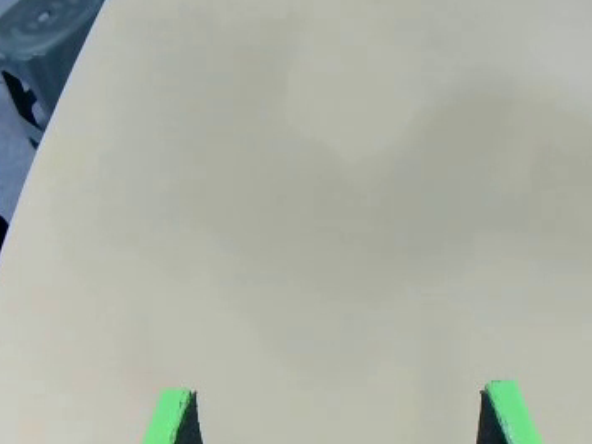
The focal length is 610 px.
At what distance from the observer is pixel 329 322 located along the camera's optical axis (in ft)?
1.27

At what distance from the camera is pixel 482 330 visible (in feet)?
1.23

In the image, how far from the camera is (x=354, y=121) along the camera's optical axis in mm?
470

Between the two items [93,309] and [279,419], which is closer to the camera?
[279,419]

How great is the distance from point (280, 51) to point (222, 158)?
123mm

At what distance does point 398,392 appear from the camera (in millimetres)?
361

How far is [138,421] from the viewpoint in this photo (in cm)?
36.5

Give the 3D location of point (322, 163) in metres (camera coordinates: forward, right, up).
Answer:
(0.453, 0.020, 0.044)

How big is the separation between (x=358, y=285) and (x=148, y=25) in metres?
0.33

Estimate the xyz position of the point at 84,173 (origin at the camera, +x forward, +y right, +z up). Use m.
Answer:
(0.471, -0.171, 0.040)

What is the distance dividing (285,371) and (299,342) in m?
0.02

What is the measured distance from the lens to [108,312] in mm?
406

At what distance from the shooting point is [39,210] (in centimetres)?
45.7

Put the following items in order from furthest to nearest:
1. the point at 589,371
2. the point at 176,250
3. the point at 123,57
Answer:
the point at 123,57
the point at 176,250
the point at 589,371

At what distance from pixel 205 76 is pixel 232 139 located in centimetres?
7.8

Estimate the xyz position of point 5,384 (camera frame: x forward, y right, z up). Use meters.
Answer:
(0.385, -0.205, -0.112)

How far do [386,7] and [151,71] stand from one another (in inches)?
8.74

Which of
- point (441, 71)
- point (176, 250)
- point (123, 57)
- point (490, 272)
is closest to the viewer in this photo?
point (490, 272)

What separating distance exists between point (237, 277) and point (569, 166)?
0.26 m

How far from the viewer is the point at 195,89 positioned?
504mm

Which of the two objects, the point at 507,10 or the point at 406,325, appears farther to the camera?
the point at 507,10

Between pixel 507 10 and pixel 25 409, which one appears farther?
pixel 507 10

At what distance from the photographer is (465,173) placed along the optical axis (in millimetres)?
438
